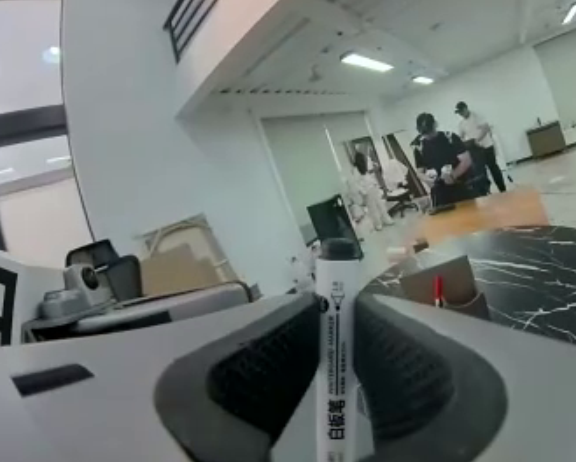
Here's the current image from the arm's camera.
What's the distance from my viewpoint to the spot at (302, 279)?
392.0 centimetres

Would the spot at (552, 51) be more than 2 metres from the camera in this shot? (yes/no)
yes

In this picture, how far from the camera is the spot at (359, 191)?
505.5 centimetres

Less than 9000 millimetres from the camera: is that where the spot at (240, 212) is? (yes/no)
yes

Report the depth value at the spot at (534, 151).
419.6 centimetres

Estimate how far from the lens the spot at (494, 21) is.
262.5 centimetres

